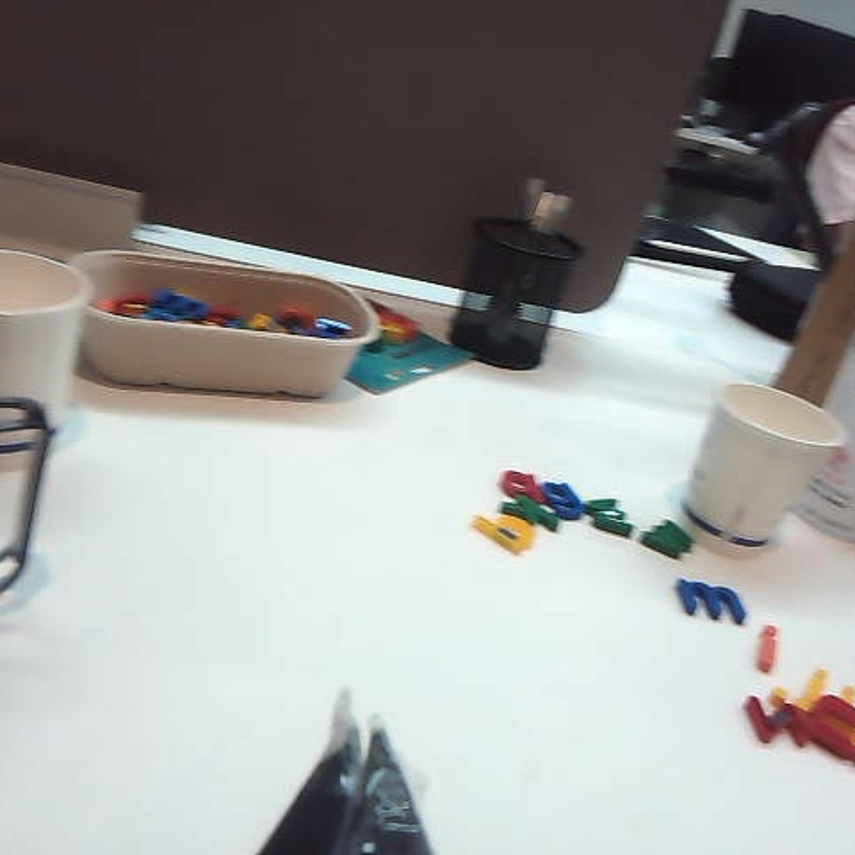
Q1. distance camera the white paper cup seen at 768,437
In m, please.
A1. 0.434 m.

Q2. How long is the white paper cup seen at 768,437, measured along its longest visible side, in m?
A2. 0.100 m.

